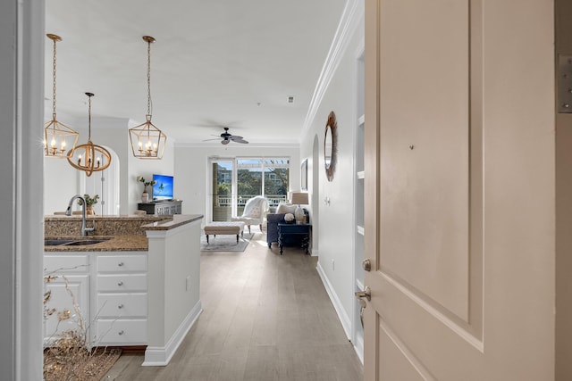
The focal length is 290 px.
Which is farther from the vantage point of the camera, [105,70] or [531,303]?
[105,70]

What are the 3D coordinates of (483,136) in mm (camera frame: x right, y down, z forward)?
(368, -100, 543)

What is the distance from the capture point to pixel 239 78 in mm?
3760

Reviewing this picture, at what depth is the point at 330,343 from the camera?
228 cm

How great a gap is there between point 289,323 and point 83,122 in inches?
240

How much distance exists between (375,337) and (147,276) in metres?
1.65

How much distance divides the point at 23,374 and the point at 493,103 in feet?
3.50

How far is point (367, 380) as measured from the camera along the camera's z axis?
3.63 feet

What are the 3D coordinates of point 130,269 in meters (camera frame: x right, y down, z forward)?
(-1.11, 0.56, 2.07)

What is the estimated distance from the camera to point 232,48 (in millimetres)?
2945

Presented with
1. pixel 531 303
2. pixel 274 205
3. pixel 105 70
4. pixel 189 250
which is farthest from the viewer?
pixel 274 205

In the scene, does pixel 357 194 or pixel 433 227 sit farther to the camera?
pixel 357 194

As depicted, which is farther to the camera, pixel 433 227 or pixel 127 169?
pixel 127 169

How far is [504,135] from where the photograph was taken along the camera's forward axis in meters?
0.49

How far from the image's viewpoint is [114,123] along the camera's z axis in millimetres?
6066

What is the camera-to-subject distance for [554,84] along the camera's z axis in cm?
41

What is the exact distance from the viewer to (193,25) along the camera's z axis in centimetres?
252

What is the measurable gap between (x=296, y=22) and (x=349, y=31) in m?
0.46

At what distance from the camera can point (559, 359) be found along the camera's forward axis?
0.40m

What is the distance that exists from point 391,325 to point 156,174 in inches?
289

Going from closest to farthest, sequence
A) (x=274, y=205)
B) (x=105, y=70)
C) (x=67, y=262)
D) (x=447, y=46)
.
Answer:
(x=447, y=46)
(x=67, y=262)
(x=105, y=70)
(x=274, y=205)

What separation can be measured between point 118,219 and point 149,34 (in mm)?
1719

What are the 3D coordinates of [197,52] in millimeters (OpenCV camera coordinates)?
(-913, -1437, 3020)
